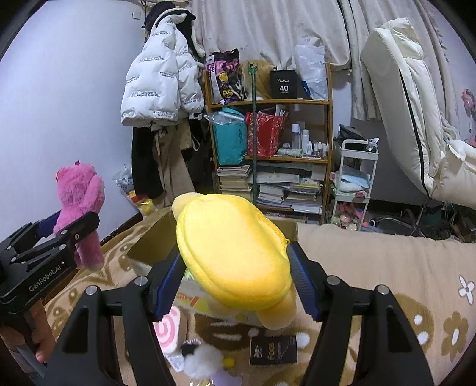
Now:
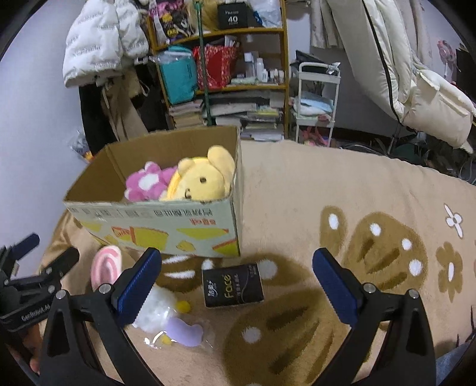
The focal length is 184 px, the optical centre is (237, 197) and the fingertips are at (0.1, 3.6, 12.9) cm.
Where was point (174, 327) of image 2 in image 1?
[220, 377]
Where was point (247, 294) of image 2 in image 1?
[285, 357]
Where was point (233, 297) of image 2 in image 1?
[273, 359]
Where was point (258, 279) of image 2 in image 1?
[295, 347]
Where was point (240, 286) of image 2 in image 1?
[280, 351]
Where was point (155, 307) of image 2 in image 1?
[204, 361]
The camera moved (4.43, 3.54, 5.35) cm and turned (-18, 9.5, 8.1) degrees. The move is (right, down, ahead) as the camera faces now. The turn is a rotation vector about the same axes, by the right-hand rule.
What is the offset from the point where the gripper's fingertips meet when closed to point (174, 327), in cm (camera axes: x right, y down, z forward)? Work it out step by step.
In image 1: (220, 377)
Lens distortion: too large to triangulate
Depth by eye ≈ 15.1 cm
Right of the camera ≈ -6.6 cm
Down from the camera ≈ 13.8 cm
Offset = (right, down, depth) - fingertips = (-6.6, 13.8, 15.1) - (0.1, 3.6, 12.9) = (-6.7, 10.2, 2.2) cm
Between the fingers? no
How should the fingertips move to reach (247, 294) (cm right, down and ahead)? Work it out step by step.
In image 1: (285, 357)
Lens distortion: too large to triangulate
Depth by eye ≈ 17.4 cm
Right of the camera ≈ 1.1 cm
Down from the camera ≈ 10.2 cm
Offset = (right, down, depth) - fingertips = (1.1, 10.2, 17.4) - (0.1, 3.6, 12.9) = (1.0, 6.6, 4.5) cm
Between the fingers? no
